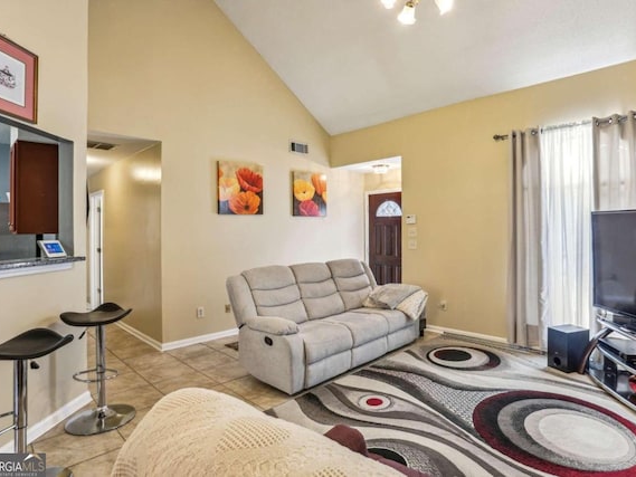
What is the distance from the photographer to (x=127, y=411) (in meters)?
2.65

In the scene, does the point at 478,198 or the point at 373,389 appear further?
the point at 478,198

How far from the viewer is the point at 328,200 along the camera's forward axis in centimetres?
586

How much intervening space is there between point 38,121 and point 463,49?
3.77 m

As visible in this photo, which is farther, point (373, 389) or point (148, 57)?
point (148, 57)

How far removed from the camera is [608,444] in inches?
82.5

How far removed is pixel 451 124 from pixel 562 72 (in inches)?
48.5

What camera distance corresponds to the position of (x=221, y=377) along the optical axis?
10.8 feet

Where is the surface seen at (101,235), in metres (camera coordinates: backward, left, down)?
(-6.06, 3.54, -0.06)

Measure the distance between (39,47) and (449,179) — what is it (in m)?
4.05

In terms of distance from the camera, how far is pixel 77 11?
268 centimetres

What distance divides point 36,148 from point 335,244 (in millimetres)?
4149

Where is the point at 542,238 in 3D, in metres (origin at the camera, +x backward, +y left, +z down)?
(-3.68, -2.35, 0.00)

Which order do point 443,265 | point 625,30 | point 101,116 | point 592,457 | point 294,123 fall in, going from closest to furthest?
point 592,457 → point 625,30 → point 101,116 → point 443,265 → point 294,123

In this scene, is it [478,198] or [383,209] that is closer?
[478,198]

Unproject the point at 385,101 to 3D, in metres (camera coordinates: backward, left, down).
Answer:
(-4.80, -0.90, -1.84)

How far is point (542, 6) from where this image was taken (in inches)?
120

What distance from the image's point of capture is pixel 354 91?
4855 mm

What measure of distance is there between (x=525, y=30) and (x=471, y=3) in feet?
1.90

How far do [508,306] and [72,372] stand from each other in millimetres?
4055

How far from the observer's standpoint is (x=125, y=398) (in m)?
2.91

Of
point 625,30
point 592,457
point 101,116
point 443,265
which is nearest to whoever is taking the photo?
point 592,457

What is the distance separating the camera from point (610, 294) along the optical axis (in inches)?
116
